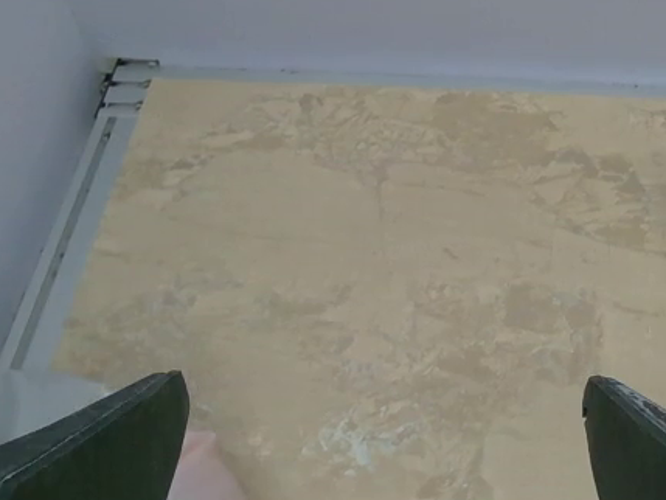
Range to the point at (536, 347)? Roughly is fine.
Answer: 0.46 m.
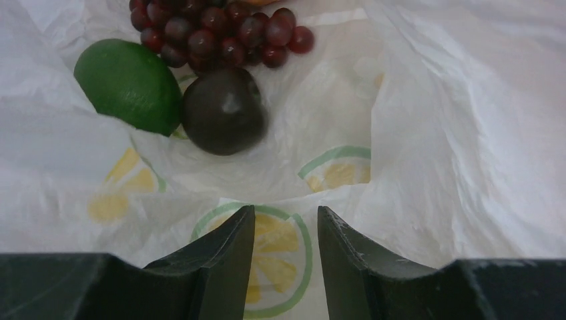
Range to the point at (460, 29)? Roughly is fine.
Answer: 0.20 m.
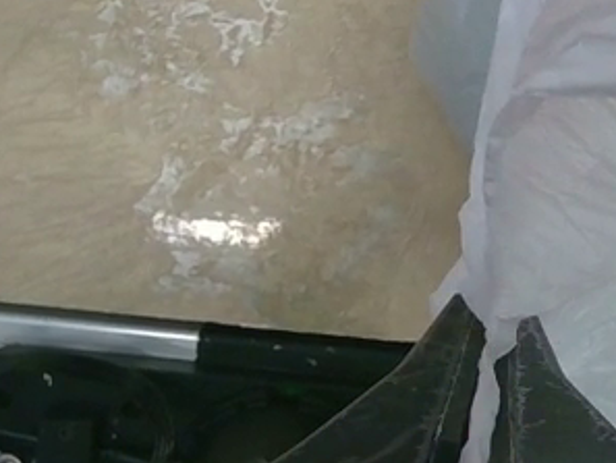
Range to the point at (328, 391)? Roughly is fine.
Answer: 0.32 m.
